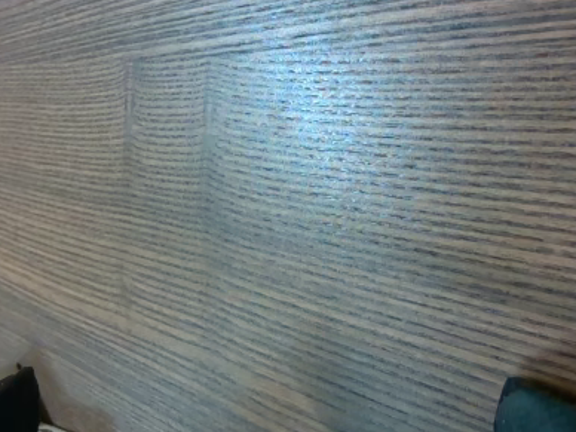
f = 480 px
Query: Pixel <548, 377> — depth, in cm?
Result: Looks like 9.3 cm.
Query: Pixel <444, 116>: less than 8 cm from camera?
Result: No.
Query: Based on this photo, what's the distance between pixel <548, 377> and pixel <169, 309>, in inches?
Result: Approximately 4.1 in.
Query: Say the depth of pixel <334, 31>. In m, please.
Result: Approximately 0.110 m.
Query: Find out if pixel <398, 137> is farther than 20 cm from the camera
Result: No.
